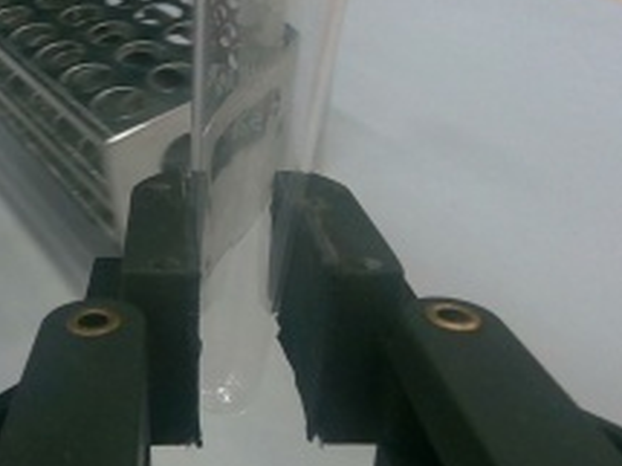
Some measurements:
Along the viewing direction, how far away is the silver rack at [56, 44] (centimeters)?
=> 23.5 cm
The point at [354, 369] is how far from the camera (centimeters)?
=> 8.2 cm
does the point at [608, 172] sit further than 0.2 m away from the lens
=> Yes
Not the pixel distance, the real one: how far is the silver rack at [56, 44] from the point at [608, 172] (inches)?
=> 9.6 in
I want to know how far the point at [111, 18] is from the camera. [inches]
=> 9.9 in
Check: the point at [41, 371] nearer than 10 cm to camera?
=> Yes
